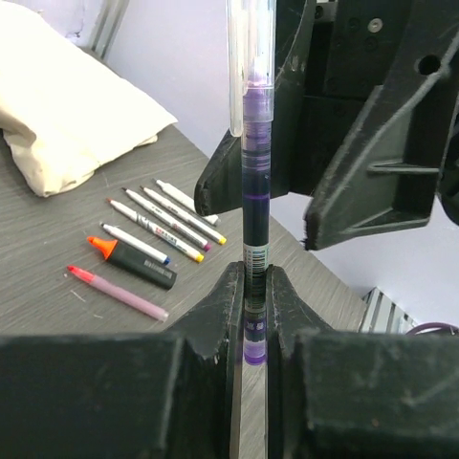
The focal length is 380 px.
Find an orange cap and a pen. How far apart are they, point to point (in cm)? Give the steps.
Orange cap: pixel (105, 246), depth ≈ 38.3 cm
Pen: pixel (120, 294), depth ≈ 35.9 cm
Gap in the image plane ≈ 5.1 cm
Depth gap = 38.3 - 35.9 = 2.4 cm
Distance = √(gap in the image plane² + depth gap²) = √(5.1² + 2.4²) = 5.6 cm
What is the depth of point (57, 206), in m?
0.401
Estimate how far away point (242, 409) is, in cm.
35.6
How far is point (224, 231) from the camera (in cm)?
54.6
